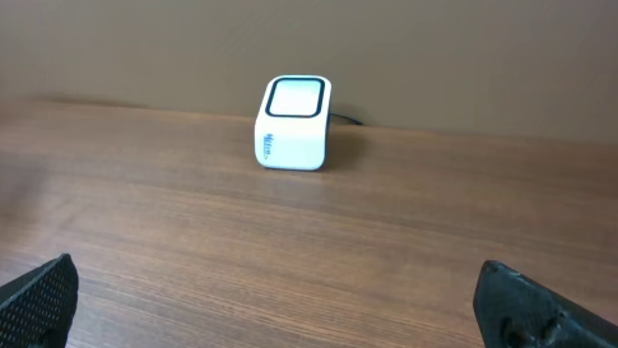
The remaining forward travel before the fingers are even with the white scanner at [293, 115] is 16.3 in.
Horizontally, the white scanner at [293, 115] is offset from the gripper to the right.
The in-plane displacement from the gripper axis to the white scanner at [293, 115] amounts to 0.8 in right and 5.2 in down.
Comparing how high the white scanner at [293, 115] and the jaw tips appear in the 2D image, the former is higher.
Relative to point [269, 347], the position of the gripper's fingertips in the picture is higher.
